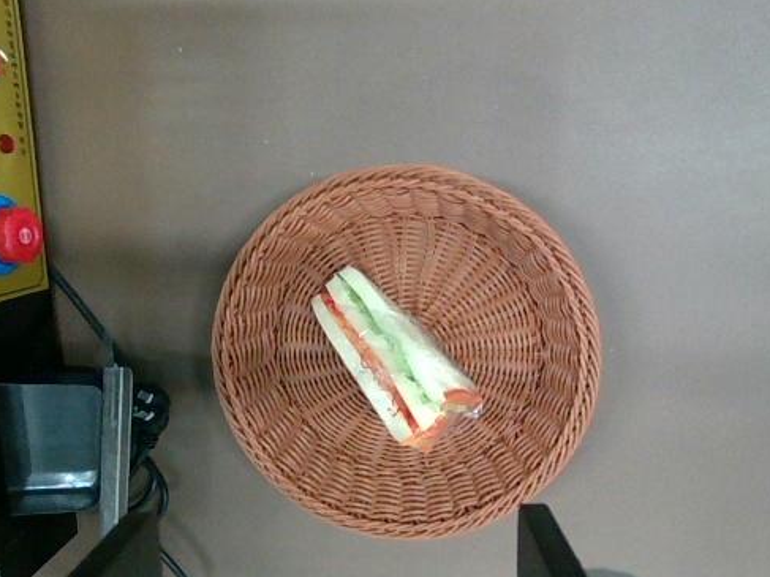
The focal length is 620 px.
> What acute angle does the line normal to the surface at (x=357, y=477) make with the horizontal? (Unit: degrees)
42 degrees.
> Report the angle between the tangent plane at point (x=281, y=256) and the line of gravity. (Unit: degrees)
29 degrees.
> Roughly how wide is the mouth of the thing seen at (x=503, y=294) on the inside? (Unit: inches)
11 in.
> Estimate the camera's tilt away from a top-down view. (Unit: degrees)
12 degrees.
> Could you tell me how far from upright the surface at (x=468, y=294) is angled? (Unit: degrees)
86 degrees.
